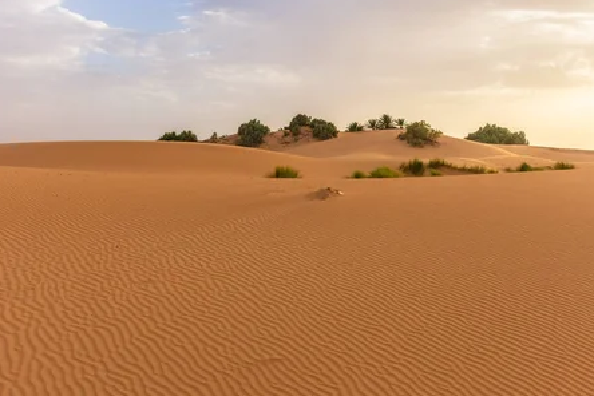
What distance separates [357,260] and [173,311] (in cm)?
308

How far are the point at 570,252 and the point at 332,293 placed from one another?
4.19 m

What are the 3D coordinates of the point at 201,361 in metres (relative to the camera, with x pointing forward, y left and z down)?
(5.84, 0.92, 1.58)

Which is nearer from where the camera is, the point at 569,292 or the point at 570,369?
the point at 570,369

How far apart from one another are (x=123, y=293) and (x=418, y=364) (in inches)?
150

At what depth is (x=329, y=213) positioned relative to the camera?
11.9 metres

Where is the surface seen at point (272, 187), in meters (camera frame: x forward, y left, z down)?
(15.55, 0.64, -0.27)

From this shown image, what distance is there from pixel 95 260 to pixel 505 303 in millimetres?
5787

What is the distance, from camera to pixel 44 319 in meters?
6.77

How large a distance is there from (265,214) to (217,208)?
49.8 inches

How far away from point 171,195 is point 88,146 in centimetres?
2175

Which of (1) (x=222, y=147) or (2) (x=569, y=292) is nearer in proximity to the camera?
(2) (x=569, y=292)

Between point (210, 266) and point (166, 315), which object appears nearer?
point (166, 315)

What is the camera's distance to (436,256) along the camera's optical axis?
9.11 metres

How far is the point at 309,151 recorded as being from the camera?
4605 centimetres

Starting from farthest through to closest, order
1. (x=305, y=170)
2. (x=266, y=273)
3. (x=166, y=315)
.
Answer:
(x=305, y=170) > (x=266, y=273) > (x=166, y=315)

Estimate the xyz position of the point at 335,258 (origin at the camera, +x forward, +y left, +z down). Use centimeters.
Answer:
(901, -58, 92)

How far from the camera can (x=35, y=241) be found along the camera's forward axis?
982 centimetres

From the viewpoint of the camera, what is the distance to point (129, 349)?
20.0ft

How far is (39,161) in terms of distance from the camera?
1199 inches

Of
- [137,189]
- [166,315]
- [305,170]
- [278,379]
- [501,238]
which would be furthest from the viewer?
[305,170]

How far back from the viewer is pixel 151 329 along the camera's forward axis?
6527mm

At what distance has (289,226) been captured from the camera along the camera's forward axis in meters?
10.9
